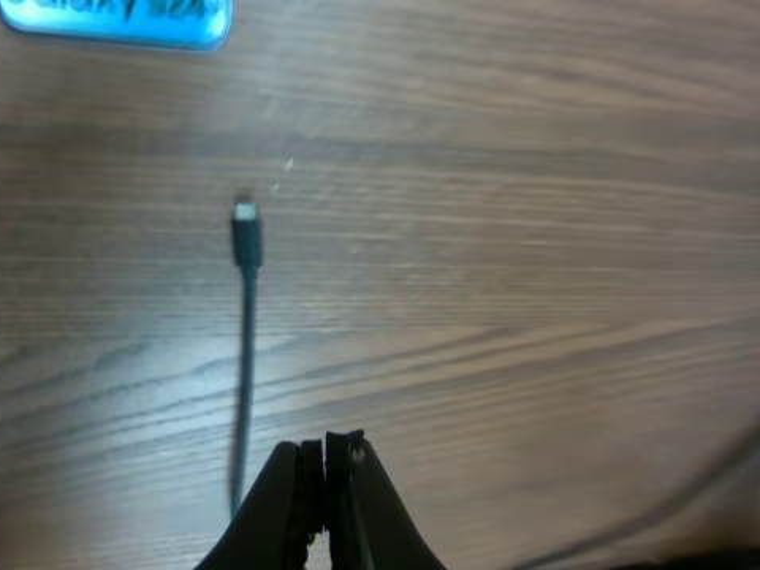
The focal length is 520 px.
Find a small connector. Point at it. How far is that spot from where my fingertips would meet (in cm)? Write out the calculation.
Where the fingertips would meet: at (302, 468), depth ~ 9.5 cm
Small connector: at (247, 239), depth ~ 21.3 cm
Ahead = object depth - fingertip depth = 21.3 - 9.5 = 11.8 cm
Right of the fingertips ~ -2.4 cm
Down from the fingertips ~ -5.3 cm
Total distance = sqrt(ahead**2 + right**2 + down**2) = sqrt(11.8**2 + (-2.4)**2 + (-5.3)**2) = 13.2 cm
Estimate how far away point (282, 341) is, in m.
0.242
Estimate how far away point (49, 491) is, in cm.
24.8
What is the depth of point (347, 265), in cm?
23.3
